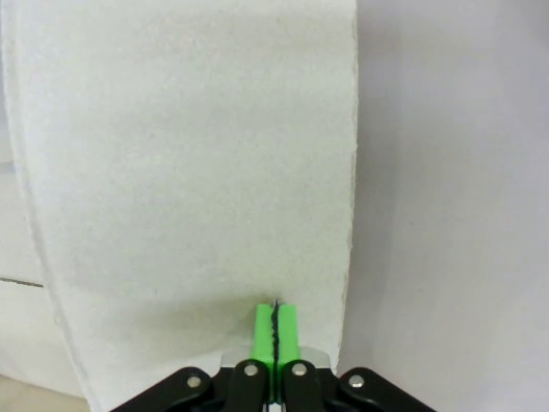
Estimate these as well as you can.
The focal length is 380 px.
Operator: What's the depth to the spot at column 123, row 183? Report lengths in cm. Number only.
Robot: 11.8
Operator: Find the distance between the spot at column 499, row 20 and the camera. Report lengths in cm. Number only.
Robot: 16.3
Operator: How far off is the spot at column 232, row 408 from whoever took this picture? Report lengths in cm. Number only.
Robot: 8.5
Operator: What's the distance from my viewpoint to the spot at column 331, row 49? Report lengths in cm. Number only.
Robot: 11.3
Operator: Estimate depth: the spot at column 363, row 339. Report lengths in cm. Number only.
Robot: 23.4
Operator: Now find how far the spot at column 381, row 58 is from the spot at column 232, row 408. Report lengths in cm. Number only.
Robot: 17.1
